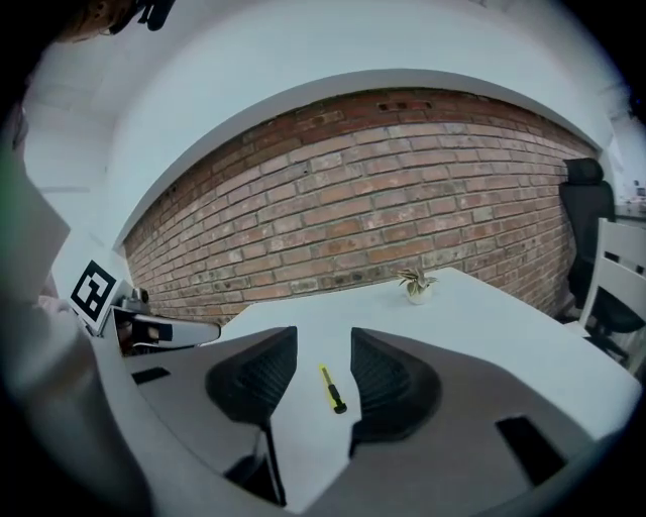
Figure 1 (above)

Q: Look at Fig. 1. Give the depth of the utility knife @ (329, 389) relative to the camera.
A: 7.0 inches
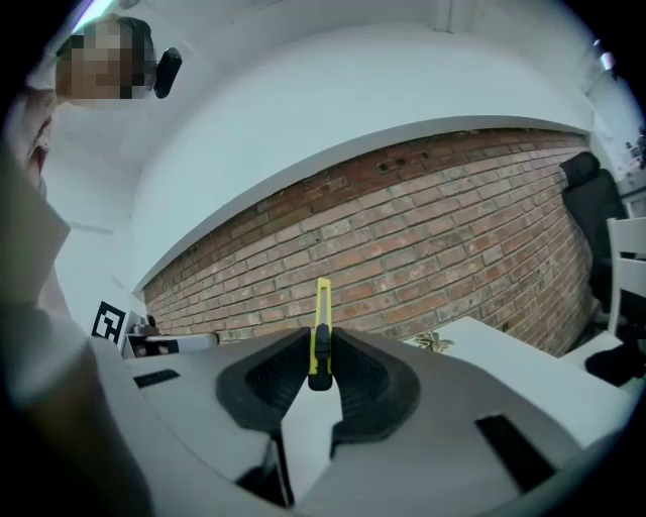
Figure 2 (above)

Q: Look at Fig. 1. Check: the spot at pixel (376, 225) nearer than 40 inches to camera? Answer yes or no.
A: yes
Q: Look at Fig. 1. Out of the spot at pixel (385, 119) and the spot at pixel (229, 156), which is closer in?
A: the spot at pixel (385, 119)
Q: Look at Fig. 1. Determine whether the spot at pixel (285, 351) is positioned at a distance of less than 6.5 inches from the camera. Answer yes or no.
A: yes
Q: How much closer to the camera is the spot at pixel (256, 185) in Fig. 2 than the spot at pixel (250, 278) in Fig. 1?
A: 3.5 inches
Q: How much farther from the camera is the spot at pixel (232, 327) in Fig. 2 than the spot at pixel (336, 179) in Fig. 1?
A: 6.0 inches
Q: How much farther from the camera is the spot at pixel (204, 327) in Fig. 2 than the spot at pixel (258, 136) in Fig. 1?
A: 7.7 inches
